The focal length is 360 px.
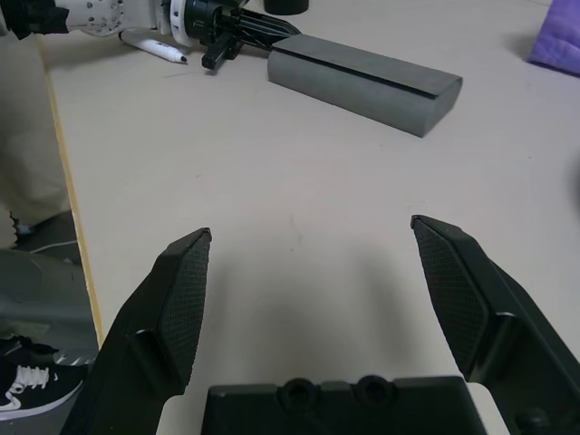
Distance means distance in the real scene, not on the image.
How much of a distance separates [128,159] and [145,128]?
3.9 centimetres

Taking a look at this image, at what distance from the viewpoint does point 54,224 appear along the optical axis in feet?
3.811

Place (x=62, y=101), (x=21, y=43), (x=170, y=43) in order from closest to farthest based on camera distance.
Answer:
1. (x=62, y=101)
2. (x=170, y=43)
3. (x=21, y=43)

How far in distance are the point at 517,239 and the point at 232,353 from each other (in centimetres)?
18.1

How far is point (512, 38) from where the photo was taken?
1.353 ft

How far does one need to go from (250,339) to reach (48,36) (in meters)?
0.441

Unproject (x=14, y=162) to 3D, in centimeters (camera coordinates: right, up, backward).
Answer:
(-79.8, 15.9, -103.7)

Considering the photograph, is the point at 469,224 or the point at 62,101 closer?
the point at 469,224

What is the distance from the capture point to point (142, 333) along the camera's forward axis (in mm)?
79

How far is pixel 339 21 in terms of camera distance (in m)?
0.439

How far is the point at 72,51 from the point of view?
378 mm

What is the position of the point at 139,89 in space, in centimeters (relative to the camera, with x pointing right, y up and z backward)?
(-13.4, 11.6, -32.2)

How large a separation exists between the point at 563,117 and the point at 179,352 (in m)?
0.366

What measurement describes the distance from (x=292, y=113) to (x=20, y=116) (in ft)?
3.394

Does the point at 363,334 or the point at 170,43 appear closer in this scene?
the point at 363,334

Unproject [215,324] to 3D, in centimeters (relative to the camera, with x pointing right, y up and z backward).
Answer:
(-3.4, -5.3, -17.3)

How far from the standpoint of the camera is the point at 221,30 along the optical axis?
34.0cm

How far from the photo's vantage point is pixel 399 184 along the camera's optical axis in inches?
9.67

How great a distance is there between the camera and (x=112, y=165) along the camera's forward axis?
0.822 feet

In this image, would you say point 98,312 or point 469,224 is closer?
point 98,312

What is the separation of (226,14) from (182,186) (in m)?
0.194

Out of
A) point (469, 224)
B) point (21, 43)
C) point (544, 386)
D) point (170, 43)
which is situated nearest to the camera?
point (544, 386)

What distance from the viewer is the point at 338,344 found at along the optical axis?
0.169 m
